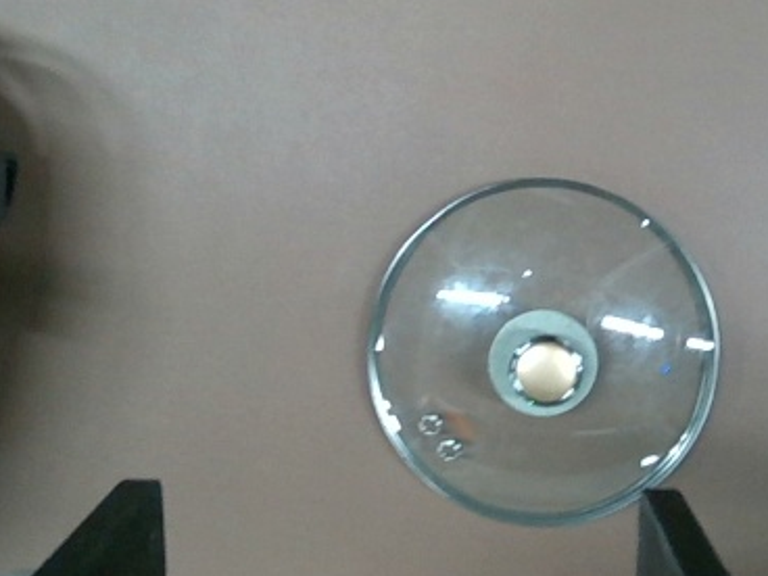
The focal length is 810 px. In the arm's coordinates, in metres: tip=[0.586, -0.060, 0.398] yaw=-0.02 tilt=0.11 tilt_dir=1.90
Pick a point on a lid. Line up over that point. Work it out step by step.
Lid: at (545, 337)
Spot straight below the gripper: (461, 321)
Gap right in the picture ≈ 0.055 m
Gap up in the picture ≈ -0.005 m
Picture right, in the arm's axes = (cos(yaw), sin(yaw)) = (cos(-0.02), sin(-0.02)) = (1.000, -0.020)
Picture up, in the arm's axes = (-sin(yaw), cos(yaw)) = (0.020, 1.000)
Move = gap right × picture right + gap up × picture up = 0.055 × (1.000, -0.020) + (-0.005) × (0.020, 1.000) = (0.055, -0.006) m
Goal = tip + move = (0.586, -0.060) + (0.055, -0.006) = (0.641, -0.066) m
Length of the move = √(0.055² + (-0.006)²) = 0.055 m
Already lined up (within 0.02 m)? 0.055 ≥ 0.02, so no
